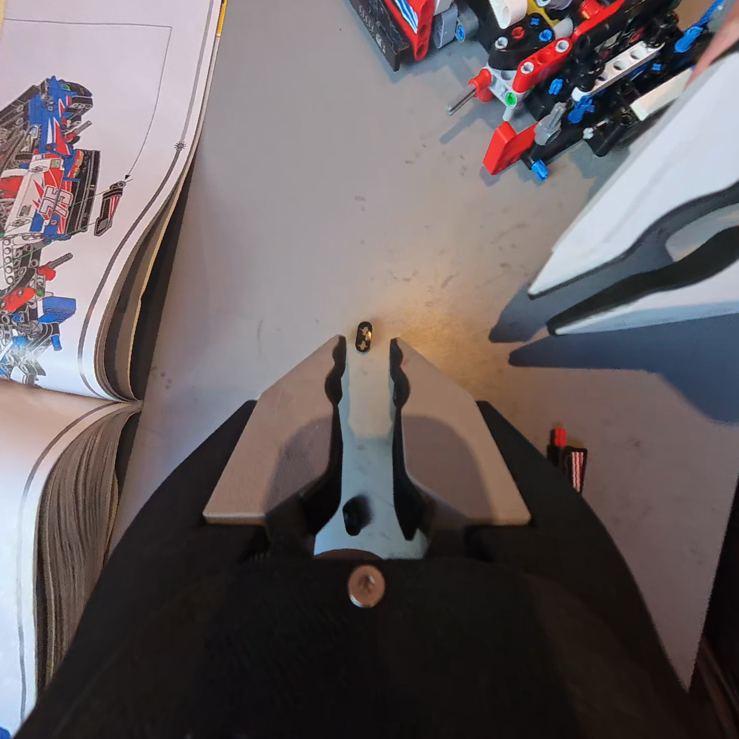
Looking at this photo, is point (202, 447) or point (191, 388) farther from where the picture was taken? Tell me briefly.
Looks like point (191, 388).

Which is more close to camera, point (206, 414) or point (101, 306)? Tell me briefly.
Point (101, 306), it seems.

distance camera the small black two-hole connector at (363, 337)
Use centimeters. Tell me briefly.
The depth is 15.2 cm.

